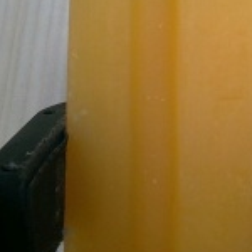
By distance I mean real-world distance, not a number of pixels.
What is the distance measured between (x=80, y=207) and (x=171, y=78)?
3.4cm

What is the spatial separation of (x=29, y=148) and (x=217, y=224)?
0.040m

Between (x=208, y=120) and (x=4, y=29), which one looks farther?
(x=4, y=29)

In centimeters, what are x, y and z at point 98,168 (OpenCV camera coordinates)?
(-0.5, 0.9, 8.0)

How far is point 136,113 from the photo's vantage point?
0.078 meters

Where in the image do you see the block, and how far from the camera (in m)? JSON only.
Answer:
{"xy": [226, 126], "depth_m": 0.073}

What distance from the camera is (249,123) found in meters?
0.073

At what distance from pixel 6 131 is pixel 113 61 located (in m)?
0.117

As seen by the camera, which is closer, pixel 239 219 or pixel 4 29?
pixel 239 219

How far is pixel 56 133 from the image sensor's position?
8.2cm

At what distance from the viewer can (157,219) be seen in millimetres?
76

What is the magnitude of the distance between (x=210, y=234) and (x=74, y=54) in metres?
0.048

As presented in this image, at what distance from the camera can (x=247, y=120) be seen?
2.87 inches

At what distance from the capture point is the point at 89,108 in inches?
3.17

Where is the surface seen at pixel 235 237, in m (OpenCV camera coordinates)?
(0.022, 0.023, 0.073)

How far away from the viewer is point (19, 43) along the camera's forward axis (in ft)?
0.596

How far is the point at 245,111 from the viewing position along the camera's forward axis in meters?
0.073
